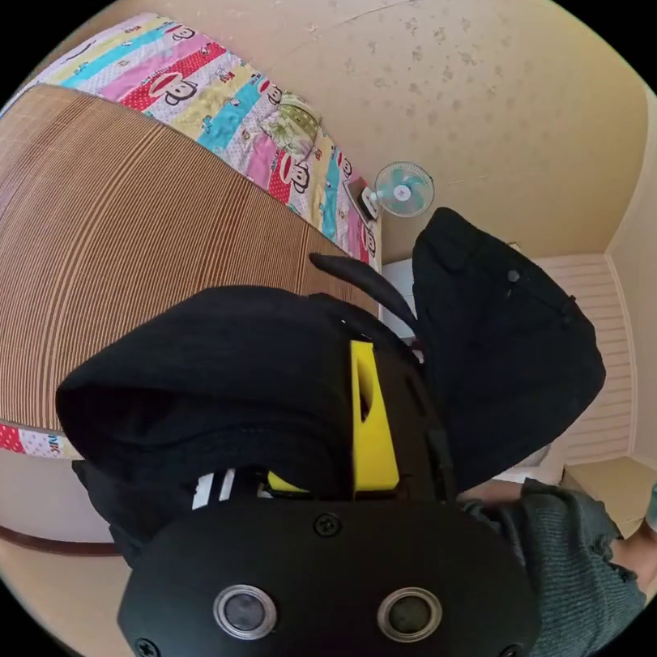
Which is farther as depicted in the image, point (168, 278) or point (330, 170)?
point (330, 170)

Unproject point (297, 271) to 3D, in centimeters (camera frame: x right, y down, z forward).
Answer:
(-11.0, -20.3, 80.2)

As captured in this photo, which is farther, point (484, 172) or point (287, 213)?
point (484, 172)

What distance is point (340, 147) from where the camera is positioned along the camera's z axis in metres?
1.145

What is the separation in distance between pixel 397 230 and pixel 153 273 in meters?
1.875

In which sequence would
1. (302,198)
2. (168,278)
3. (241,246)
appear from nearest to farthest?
(168,278), (241,246), (302,198)

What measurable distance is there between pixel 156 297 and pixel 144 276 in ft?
0.186

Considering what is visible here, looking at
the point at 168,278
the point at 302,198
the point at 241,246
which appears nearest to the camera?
the point at 168,278

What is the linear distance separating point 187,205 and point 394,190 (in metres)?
1.108

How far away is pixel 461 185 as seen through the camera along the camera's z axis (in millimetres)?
1259

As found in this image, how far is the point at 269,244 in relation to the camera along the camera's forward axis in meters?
0.710

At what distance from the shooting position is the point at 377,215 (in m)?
1.363

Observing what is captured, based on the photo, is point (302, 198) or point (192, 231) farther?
point (302, 198)

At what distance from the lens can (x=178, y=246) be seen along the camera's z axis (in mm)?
474

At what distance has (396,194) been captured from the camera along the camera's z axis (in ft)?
3.840

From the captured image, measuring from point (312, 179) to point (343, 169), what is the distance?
0.375 m

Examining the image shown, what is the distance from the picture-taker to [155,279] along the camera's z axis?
0.428 metres

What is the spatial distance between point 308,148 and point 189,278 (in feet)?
2.798

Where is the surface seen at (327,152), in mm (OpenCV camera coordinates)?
(-16, -967, 1049)

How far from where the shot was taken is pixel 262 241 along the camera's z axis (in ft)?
2.266

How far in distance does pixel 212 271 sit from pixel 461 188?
1.664 meters

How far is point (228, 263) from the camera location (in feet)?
1.926

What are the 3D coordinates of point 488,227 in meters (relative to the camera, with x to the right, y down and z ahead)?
(1.352, -0.899, 1.558)
